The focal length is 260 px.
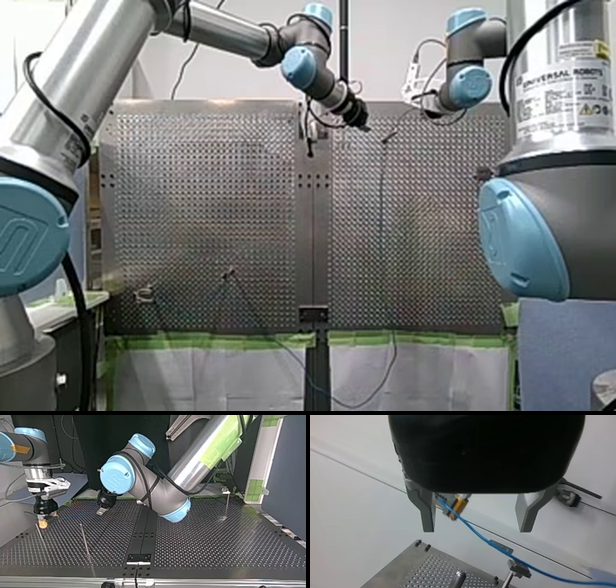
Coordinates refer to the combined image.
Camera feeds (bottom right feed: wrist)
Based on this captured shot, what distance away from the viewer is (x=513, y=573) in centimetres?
55.0

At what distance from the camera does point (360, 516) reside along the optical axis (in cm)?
125.0

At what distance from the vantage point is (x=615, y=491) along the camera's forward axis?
1332 millimetres

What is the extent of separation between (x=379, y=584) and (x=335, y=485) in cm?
93.2

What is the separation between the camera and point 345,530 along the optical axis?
1269 millimetres

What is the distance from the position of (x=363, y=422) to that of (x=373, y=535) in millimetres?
621

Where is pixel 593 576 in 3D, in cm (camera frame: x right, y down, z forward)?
(55.9, 32.1, 112.7)

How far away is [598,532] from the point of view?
1.37 metres

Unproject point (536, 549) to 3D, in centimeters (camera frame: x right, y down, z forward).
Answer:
(34.4, 22.5, 123.0)

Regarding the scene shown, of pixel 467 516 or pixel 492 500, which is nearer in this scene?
pixel 467 516

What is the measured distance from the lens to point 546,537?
1419mm

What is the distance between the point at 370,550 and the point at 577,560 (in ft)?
3.39

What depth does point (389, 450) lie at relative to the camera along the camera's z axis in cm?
142.3

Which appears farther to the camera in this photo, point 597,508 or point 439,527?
point 597,508

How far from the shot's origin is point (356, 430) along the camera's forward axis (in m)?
1.43

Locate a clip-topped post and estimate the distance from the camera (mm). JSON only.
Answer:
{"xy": [514, 573], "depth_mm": 548}

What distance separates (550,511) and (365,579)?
3.311ft

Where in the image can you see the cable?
(472, 529)

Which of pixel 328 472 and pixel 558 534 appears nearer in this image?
pixel 328 472
